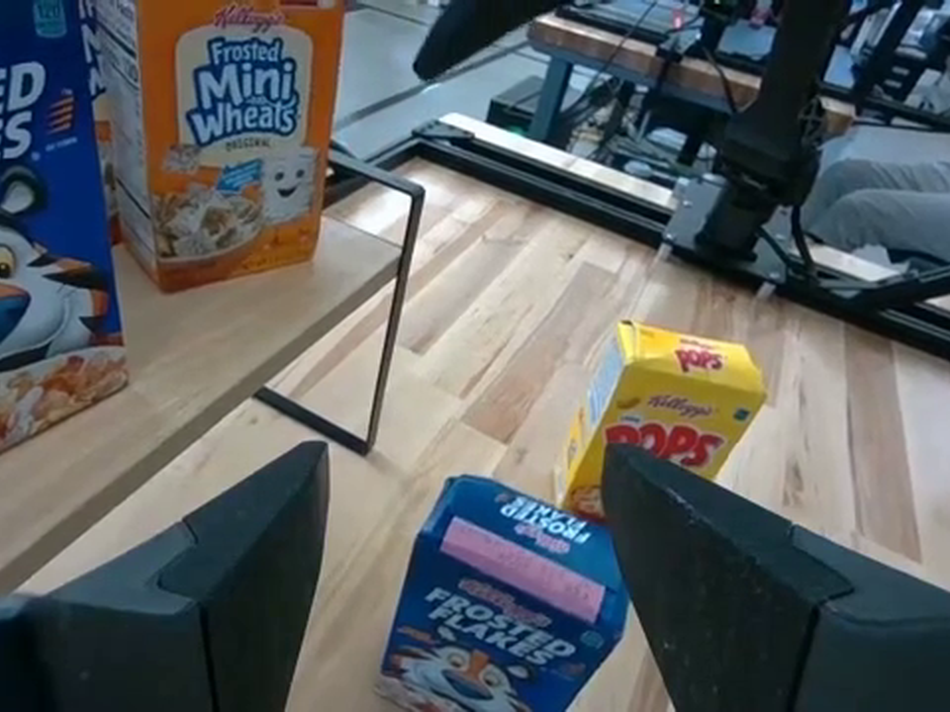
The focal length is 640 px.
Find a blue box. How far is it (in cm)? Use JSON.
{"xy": [501, 596], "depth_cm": 21.5}
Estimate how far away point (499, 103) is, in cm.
222.6
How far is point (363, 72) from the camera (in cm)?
374.1
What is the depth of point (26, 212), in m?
0.154
